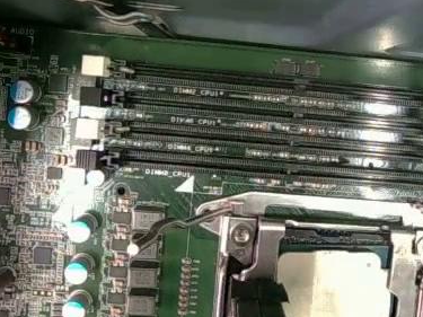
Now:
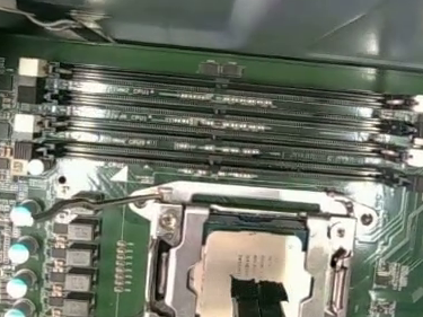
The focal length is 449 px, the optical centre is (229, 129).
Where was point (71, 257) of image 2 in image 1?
[133, 277]
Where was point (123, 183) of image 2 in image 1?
[189, 194]
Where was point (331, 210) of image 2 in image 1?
[415, 223]
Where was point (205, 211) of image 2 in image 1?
[282, 227]
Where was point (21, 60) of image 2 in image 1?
[84, 58]
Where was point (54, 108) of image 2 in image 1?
[118, 112]
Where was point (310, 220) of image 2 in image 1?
[394, 234]
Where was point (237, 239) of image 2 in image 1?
[311, 258]
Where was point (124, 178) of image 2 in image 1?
[190, 189]
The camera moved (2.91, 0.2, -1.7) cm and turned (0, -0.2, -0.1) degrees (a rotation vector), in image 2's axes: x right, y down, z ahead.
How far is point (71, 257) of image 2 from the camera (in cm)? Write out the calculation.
Match in image 1: (133, 277)
Lens distortion: small
Corrected for the turn = (133, 277) rotated by (0, 0.2, 0.1) degrees = (134, 277)
Disparity in x = 134 - 71 = 63 px
Pixels from centre = 134 - 229 = -95 px
Depth = (focal length · move right - pixels from centre · move ahead) / disparity = (449 · 2.91 - (-95) · (-1.7)) / 63 = (1306.59 - 161.5) / 63 = 1145.09 / 63 = 18.2 cm
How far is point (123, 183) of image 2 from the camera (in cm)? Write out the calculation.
Match in image 1: (189, 194)
Lens distortion: small
Corrected for the turn = (189, 194) rotated by (0, 0.2, 0.1) degrees = (190, 194)
Disparity in x = 190 - 123 = 67 px
Pixels from centre = 190 - 229 = -39 px
Depth = (focal length · move right - pixels from centre · move ahead) / disparity = (449 · 2.91 - (-39) · (-1.7)) / 67 = (1306.59 - 66.3) / 67 = 1240.29 / 67 = 18.5 cm
